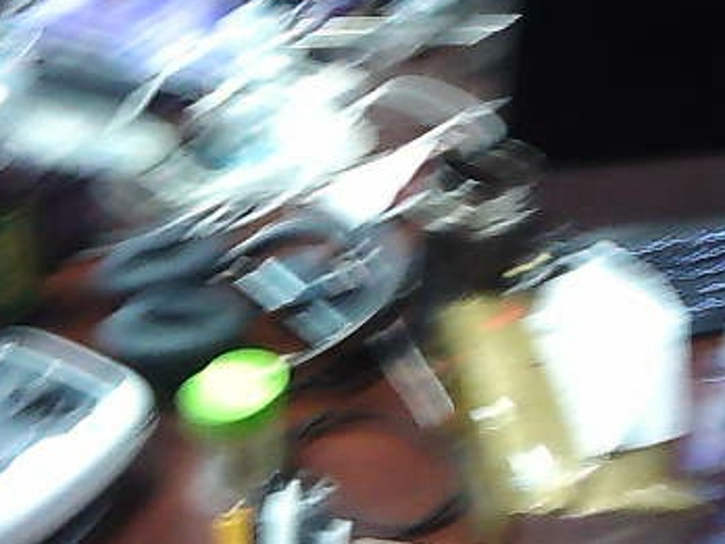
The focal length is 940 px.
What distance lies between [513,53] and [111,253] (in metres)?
0.337

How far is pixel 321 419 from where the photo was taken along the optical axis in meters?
0.652

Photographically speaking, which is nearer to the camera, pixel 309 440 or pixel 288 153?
pixel 309 440

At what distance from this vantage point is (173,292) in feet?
2.253

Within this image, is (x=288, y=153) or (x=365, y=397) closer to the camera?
(x=365, y=397)

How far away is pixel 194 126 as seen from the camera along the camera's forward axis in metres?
0.905

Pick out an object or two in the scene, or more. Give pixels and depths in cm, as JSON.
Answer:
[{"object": "green-capped jar", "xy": [236, 394], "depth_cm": 55.4}]

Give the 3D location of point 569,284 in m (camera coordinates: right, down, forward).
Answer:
(0.137, 0.008, 0.621)

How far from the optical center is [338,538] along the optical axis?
44.3 centimetres

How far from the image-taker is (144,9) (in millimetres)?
1102

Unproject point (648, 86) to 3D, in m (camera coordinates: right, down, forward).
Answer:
(0.214, -0.139, 0.697)

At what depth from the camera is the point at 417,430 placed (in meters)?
0.649

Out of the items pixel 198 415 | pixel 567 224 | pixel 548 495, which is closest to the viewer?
pixel 548 495

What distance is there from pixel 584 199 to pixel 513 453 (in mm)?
286

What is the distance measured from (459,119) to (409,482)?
1.754 feet

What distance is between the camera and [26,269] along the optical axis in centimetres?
69.5

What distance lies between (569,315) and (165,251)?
31.2cm

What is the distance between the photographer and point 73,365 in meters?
0.607
